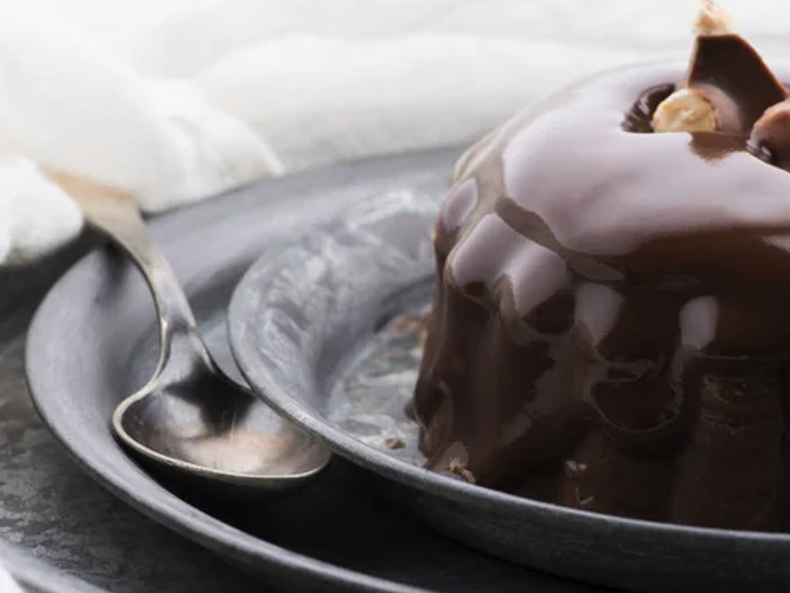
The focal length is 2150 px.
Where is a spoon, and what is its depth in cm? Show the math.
Pixel: (191, 383)
Endpoints: (66, 174), (256, 495)
Span in pixels = √((256 − 66)² + (495 − 174)²) = 373 px
Real span ≈ 6.2 cm
Depth = focal length × real span ÷ span in pixels = 2150 × 6.2 ÷ 373 = 35.7 cm
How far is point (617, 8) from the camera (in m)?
0.537
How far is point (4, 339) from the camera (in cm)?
40.8
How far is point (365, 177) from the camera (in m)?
0.468
